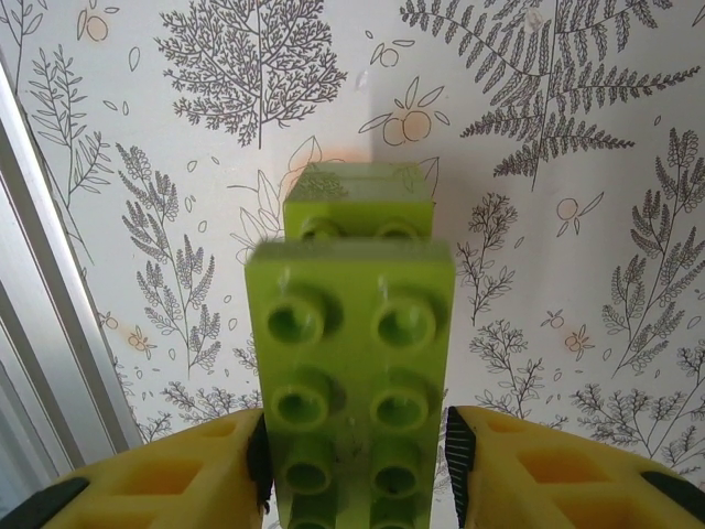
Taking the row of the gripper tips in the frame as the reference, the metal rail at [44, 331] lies above it.
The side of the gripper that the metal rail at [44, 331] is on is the left.
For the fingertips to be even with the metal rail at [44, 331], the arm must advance 10.3 centimetres.
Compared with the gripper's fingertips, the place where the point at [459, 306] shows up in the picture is higher.
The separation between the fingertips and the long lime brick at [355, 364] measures 2.5 centimetres.
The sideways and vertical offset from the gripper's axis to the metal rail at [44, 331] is 14.9 centimetres to the left and 4.4 centimetres down.
